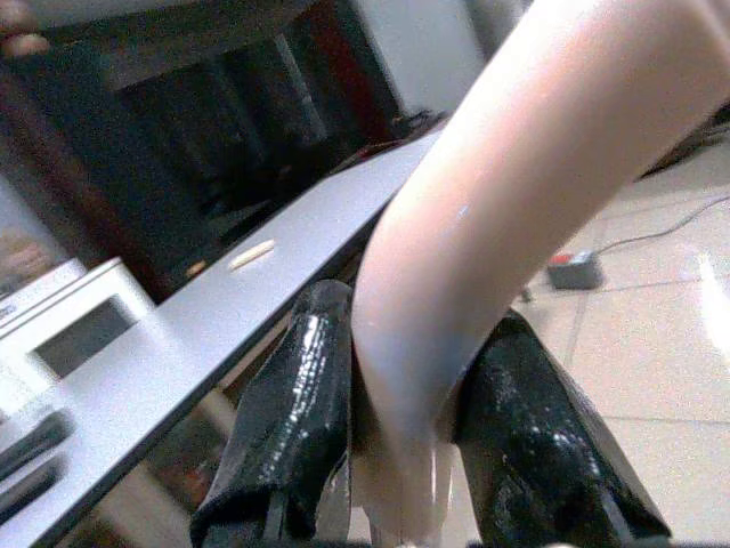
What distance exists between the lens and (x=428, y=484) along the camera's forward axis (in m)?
0.080

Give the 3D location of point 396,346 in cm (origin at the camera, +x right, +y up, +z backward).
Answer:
(0.5, -1.1, -6.4)

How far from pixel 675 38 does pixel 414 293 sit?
1.91 inches

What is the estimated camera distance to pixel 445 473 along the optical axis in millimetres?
80

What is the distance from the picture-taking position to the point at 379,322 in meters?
0.065

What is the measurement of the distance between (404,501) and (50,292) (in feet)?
4.001

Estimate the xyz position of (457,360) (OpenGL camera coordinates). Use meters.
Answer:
(0.013, -0.013, -0.066)

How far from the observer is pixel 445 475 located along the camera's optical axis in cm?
8.0

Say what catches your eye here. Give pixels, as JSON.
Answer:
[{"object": "dustpan handle", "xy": [513, 218]}]

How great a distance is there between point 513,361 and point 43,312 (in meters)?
1.199

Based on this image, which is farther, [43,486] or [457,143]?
[43,486]

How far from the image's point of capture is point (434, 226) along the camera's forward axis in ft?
0.192

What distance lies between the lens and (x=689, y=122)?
65 mm

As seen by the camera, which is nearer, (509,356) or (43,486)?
(509,356)

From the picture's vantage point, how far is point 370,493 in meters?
0.083

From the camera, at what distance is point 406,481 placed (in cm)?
7.9

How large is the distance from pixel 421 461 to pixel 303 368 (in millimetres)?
30
